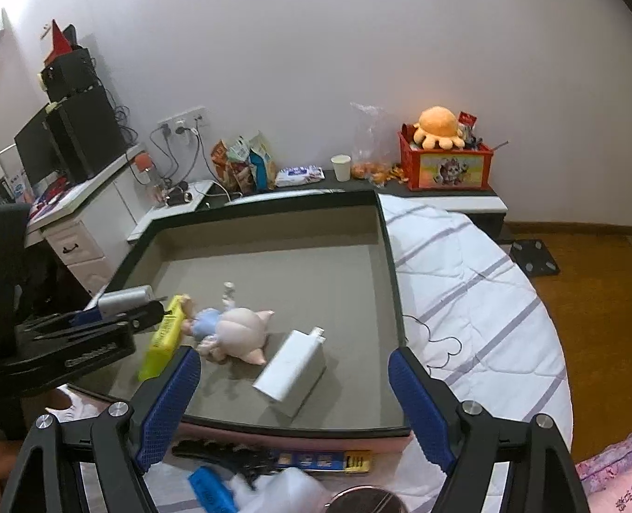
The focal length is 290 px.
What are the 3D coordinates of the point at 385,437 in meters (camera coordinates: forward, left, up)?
(0.124, -0.038, -0.092)

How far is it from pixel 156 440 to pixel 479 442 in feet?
0.297

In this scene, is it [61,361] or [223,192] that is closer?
[61,361]

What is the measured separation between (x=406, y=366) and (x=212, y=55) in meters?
1.233

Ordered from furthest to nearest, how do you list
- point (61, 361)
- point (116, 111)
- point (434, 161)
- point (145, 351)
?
point (116, 111), point (434, 161), point (145, 351), point (61, 361)

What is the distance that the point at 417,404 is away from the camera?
0.082 m

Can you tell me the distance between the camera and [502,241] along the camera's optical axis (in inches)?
35.89

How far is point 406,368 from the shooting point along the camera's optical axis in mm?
94

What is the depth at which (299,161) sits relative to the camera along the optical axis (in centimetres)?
118.9

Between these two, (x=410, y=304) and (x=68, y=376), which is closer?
(x=68, y=376)

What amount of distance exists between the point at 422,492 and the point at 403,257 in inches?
8.69

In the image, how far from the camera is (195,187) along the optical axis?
3.982 feet

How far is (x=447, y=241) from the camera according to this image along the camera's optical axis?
295 millimetres

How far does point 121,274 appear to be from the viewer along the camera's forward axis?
0.874 ft

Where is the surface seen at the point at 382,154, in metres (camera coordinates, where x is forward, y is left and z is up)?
(1.090, -0.272, 0.415)

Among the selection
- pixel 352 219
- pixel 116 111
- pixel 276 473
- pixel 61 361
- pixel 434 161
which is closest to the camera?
pixel 61 361

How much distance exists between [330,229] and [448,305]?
14.9 cm

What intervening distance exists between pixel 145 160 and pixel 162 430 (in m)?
1.241

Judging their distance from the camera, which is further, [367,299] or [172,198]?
[172,198]

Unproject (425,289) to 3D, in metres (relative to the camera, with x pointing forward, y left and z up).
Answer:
(0.255, -0.103, -0.029)

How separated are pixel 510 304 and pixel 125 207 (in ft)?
4.252

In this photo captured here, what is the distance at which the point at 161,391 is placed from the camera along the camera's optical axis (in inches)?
2.87

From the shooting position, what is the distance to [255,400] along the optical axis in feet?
0.643
